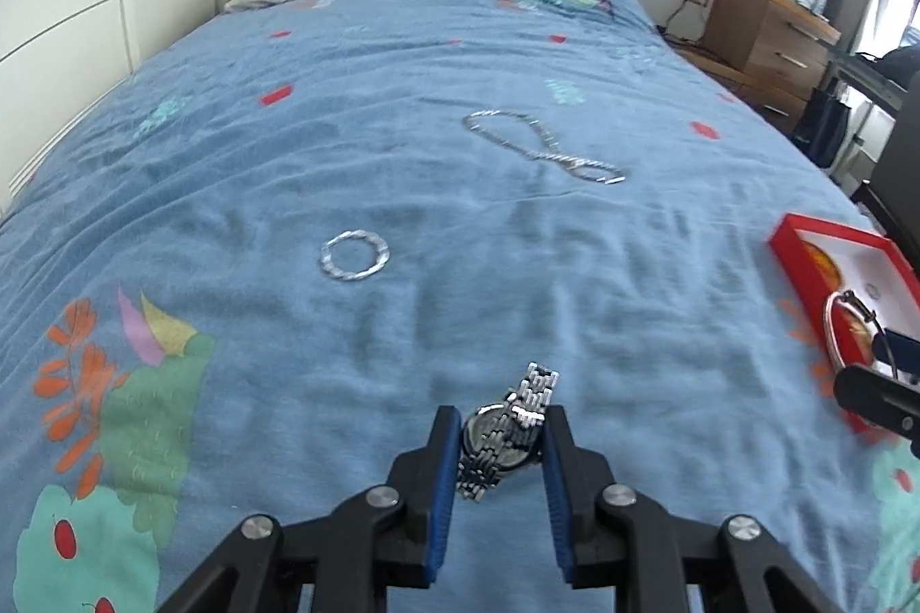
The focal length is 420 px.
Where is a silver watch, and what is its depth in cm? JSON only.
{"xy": [501, 434], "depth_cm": 11.2}
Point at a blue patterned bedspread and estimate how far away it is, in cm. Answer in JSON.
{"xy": [169, 373], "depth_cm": 17.6}
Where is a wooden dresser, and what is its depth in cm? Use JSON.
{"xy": [762, 49], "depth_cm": 121.5}
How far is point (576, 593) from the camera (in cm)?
14.7
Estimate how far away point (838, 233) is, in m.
0.32
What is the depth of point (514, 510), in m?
0.17
